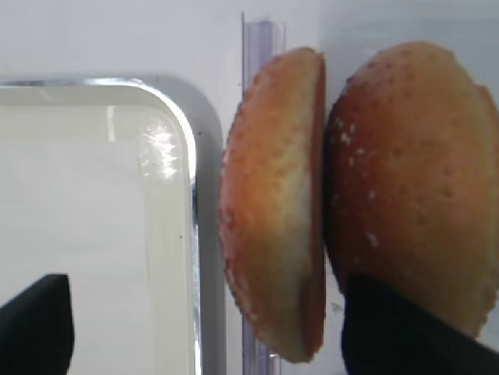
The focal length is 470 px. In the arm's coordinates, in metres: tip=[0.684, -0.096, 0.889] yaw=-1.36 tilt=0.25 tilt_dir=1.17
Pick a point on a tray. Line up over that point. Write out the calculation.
Tray: pixel (188, 241)
Where the gripper would land: (250, 215)
Gap right in the picture ~ -0.029 m
Gap up in the picture ~ -0.014 m
Picture right, in the arm's axes = (cos(yaw), sin(yaw)) = (cos(-1.36), sin(-1.36)) = (0.209, -0.978)
Picture up, in the arm's axes = (-sin(yaw), cos(yaw)) = (0.978, 0.209)
Move = gap right * picture right + gap up * picture up = -0.029 * (0.209, -0.978) + (-0.014) * (0.978, 0.209) = (-0.020, 0.025) m
Target = tip + move = (0.684, -0.096) + (-0.020, 0.025) = (0.664, -0.071) m
Distance to move = sqrt((-0.020)**2 + 0.025**2) = 0.032 m
Lined up already (within 0.02 m)? 0.032 >= 0.02, so no
